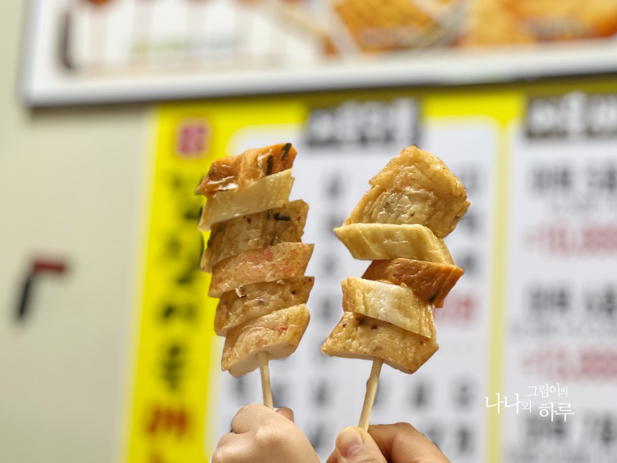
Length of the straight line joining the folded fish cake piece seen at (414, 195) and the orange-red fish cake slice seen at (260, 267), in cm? 7.7cm
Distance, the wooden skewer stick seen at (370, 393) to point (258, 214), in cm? 9.7cm
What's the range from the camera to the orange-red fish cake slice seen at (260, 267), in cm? 49.8cm
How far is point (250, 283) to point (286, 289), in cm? 1.7cm
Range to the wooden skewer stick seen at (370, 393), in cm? 48.3cm
